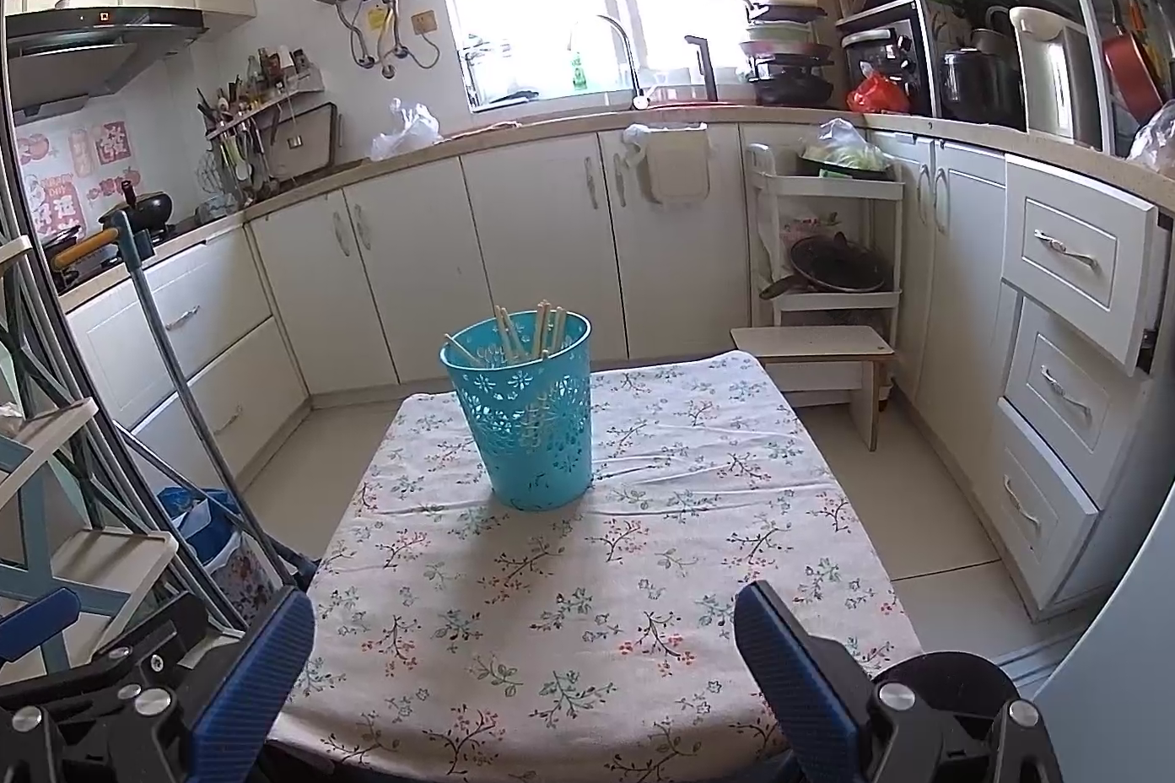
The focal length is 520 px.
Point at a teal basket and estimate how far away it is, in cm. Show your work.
Location: (528, 413)
Opposite edges: (465, 413), (589, 411)
Apparent size = sqrt((589 - 465)^2 + (413 - 411)^2) = 124 px
Actual size: about 11.1 cm
Distance = focal length * actual size / apparent size = 520 * 11.1 / 124 = 46.5 cm
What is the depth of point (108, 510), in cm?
47.7
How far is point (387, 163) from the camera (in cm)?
127.1
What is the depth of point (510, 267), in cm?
141.1
